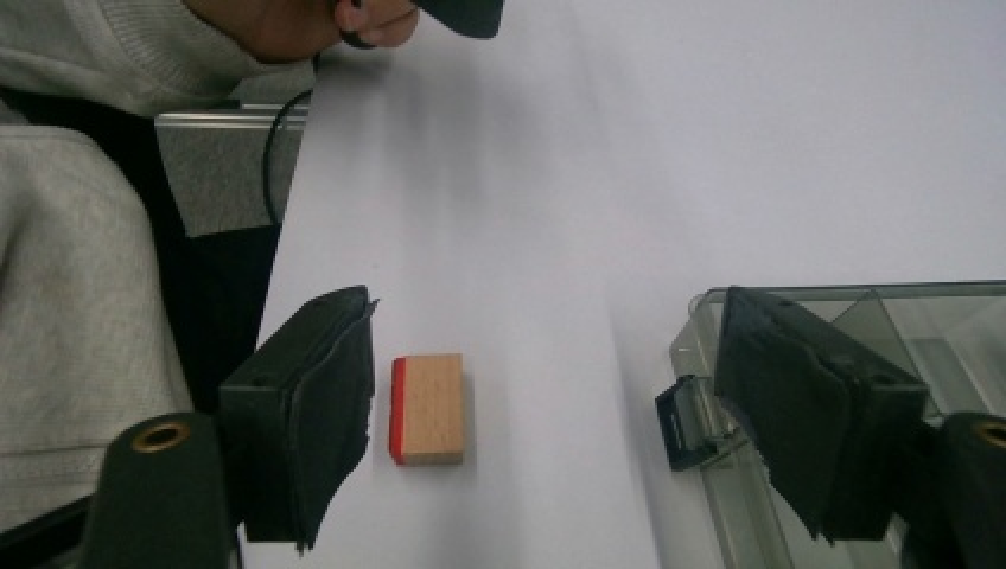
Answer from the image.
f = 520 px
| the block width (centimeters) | 2.3 |
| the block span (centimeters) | 3.6 |
